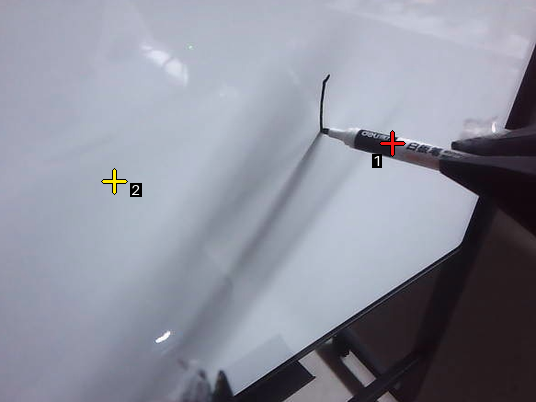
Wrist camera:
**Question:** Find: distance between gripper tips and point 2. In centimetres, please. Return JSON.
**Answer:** {"result_cm": 17.8}

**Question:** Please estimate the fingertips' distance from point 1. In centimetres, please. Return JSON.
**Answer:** {"result_cm": 23.6}

